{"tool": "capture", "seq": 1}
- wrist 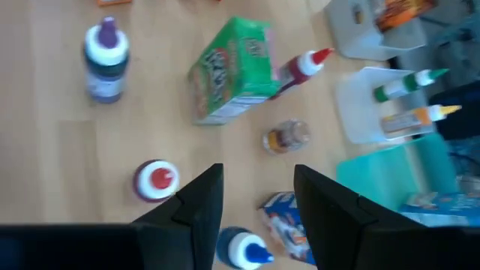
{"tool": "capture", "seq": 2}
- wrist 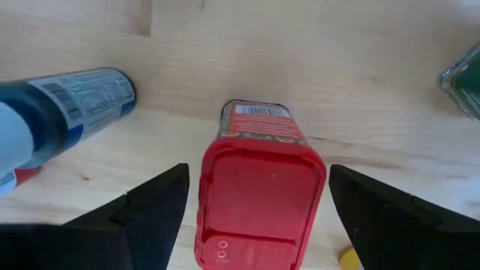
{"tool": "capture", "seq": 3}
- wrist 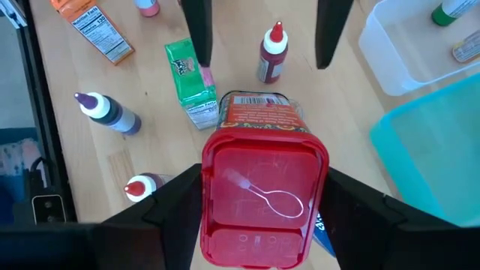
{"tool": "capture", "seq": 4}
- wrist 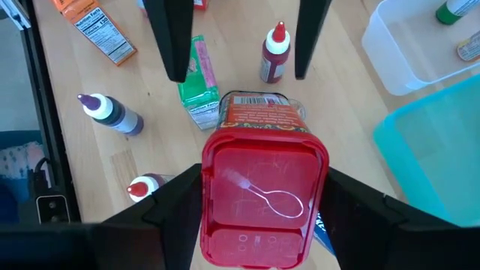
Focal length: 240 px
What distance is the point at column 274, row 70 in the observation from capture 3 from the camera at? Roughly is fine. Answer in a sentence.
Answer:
I'd estimate 333 millimeters.
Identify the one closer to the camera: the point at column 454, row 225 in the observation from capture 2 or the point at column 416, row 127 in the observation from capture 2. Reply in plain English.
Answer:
the point at column 454, row 225 in the observation from capture 2
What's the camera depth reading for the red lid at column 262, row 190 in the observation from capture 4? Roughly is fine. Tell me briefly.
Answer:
91 millimeters.
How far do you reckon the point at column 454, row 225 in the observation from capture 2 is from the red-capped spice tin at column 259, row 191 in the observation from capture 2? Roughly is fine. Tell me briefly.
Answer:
Close to 55 millimeters.
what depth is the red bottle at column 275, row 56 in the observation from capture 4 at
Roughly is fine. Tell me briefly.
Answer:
296 millimeters, roughly.
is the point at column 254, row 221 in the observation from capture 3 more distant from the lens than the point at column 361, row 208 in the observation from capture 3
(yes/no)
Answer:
yes
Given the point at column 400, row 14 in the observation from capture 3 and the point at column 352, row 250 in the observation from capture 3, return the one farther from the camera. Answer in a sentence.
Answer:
The point at column 400, row 14 in the observation from capture 3 is the farther one.
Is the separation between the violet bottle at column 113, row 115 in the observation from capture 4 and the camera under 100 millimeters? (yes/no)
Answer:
no
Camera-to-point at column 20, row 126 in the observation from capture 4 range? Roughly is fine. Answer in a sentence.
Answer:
It's roughly 382 millimeters from the lens.
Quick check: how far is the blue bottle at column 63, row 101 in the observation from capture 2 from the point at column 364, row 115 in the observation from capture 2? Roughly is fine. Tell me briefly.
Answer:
Straight line: 169 millimeters.
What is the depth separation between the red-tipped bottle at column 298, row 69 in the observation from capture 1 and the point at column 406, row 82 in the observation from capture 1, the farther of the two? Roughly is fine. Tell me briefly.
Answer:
157 millimeters behind.
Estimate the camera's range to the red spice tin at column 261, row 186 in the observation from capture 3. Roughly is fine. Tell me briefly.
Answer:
91 millimeters.
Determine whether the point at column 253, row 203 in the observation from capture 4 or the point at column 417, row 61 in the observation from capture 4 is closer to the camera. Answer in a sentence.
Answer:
The point at column 253, row 203 in the observation from capture 4 is closest.
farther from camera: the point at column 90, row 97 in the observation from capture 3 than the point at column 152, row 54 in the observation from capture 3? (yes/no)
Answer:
no
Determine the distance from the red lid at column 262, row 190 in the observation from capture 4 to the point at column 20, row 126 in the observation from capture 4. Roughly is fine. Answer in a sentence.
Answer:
I'd say 461 millimeters.
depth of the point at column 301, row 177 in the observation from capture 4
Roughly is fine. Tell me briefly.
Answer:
90 millimeters or so.
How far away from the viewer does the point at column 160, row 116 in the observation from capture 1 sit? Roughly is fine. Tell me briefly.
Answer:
287 millimeters from the camera.
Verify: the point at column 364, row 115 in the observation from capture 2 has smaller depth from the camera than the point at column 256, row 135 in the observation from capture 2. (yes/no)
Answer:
no
